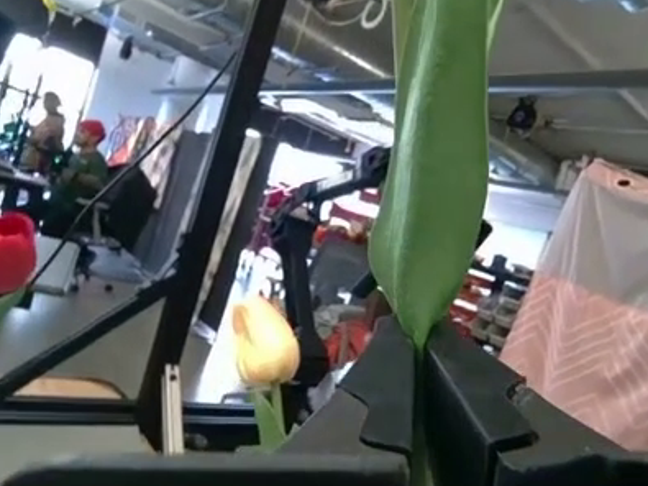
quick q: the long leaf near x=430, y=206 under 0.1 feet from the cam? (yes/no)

No

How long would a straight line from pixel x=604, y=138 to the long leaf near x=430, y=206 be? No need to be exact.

Around 21 feet

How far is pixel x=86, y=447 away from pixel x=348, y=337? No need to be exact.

Around 8 feet

